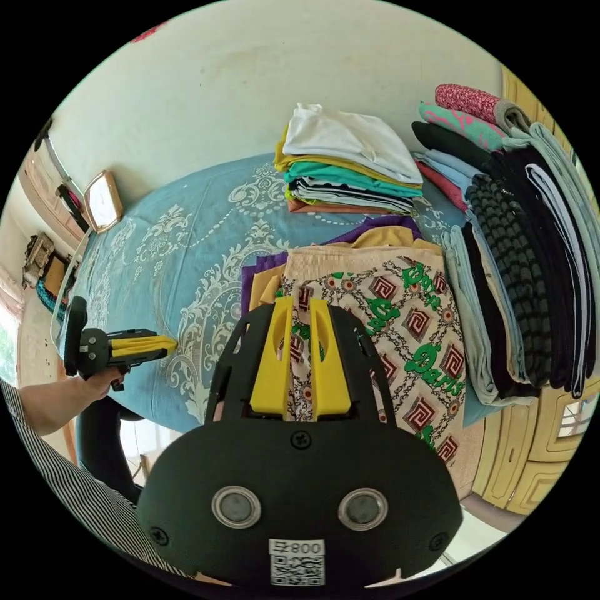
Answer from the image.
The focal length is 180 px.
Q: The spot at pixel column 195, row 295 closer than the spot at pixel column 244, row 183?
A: yes
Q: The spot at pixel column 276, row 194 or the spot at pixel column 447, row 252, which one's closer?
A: the spot at pixel column 447, row 252
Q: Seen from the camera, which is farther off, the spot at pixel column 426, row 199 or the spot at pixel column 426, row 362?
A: the spot at pixel column 426, row 199
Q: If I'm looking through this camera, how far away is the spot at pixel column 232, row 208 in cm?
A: approx. 48.5 cm
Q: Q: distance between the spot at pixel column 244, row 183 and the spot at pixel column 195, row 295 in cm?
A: approx. 46.0 cm
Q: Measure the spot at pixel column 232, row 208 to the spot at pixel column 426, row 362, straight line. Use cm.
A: approx. 62.8 cm
